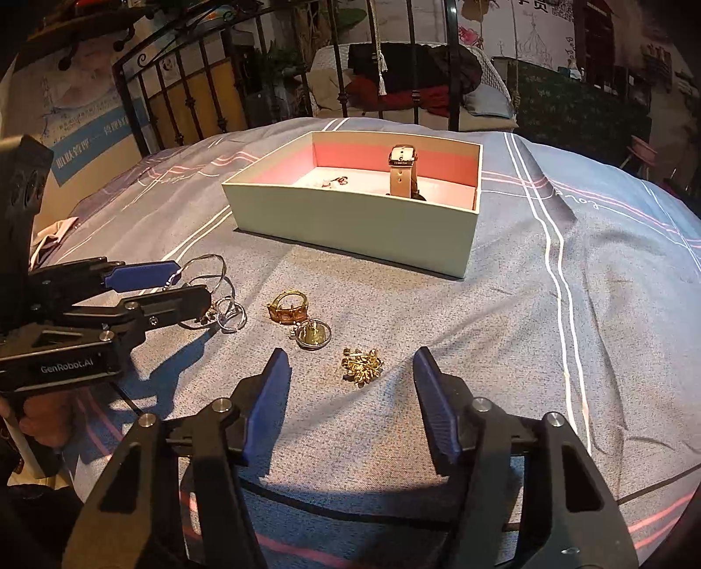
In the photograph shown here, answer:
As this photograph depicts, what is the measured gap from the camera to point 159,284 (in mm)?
160

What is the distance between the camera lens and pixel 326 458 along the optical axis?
9.2cm

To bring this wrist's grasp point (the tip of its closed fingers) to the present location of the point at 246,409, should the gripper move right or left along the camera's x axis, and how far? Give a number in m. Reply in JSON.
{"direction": "left", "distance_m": 0.033}

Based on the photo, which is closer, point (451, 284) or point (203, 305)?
point (203, 305)

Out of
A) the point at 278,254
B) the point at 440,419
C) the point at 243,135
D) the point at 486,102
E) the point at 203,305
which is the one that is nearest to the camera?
the point at 440,419

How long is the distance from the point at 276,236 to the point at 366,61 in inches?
58.71

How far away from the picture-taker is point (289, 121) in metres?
0.465

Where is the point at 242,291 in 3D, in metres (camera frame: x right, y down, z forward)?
(-0.071, 0.006, 0.171)

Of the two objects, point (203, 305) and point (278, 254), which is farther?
point (278, 254)

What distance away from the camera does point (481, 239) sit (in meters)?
0.185

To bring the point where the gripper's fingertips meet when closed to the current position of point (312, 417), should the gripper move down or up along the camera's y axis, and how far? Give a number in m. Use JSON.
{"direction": "down", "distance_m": 0.023}

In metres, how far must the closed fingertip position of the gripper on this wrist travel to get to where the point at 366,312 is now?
0.030

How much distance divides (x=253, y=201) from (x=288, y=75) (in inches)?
87.15

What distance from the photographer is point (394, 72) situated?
3.647ft

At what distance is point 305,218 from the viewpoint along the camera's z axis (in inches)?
7.34

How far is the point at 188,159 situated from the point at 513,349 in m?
0.602

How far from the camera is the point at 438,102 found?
104.5cm

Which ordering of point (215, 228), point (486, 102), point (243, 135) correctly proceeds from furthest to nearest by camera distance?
point (486, 102) > point (243, 135) > point (215, 228)

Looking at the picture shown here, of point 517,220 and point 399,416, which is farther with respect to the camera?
point 517,220

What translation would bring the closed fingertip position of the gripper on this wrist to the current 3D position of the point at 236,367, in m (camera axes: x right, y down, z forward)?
(-0.060, 0.008, 0.000)

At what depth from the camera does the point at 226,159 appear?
367mm

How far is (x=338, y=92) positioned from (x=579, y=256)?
5.054 ft

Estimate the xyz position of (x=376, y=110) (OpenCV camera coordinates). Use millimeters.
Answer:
(134, -840, 1113)

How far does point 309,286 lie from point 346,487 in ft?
0.387

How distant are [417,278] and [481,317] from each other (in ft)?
0.161

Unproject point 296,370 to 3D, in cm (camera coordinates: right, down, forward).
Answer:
(-2.6, 4.3, 12.7)

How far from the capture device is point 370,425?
10.2 centimetres
